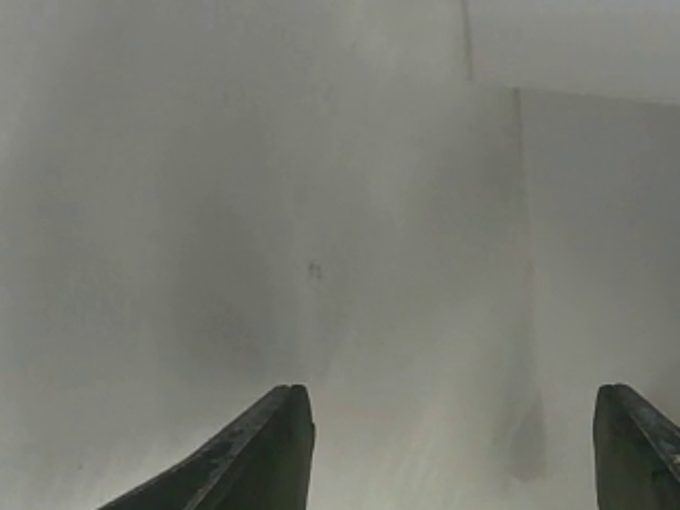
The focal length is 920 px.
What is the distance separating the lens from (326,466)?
0.163 m

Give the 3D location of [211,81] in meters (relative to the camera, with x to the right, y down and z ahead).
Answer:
(-0.019, -0.026, 0.143)

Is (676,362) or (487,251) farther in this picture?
(487,251)

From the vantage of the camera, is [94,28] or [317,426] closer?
[94,28]

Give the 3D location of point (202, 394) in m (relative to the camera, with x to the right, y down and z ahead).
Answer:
(-0.022, 0.023, 0.153)

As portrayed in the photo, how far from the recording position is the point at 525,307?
0.171m

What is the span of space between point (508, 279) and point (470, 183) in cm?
2.0

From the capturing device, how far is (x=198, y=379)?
0.499ft

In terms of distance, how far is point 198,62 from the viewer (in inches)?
5.59

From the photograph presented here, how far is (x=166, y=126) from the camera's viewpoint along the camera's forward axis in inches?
5.60

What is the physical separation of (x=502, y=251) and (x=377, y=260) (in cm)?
2.5

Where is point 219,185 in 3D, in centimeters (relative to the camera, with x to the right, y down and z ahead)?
(-1.8, -1.1, 14.7)

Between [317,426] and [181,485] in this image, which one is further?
[317,426]

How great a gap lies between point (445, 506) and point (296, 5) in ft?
0.313

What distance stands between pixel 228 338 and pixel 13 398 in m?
0.033

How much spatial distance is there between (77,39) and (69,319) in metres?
0.041

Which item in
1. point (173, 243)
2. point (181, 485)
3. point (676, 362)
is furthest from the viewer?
point (173, 243)

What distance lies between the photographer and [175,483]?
0.338 feet

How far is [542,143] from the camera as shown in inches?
6.01

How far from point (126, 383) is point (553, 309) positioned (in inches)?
2.94

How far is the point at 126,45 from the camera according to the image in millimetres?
138

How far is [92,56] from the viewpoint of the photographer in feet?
0.449

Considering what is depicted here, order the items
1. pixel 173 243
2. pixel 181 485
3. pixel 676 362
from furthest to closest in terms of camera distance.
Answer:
pixel 173 243, pixel 676 362, pixel 181 485
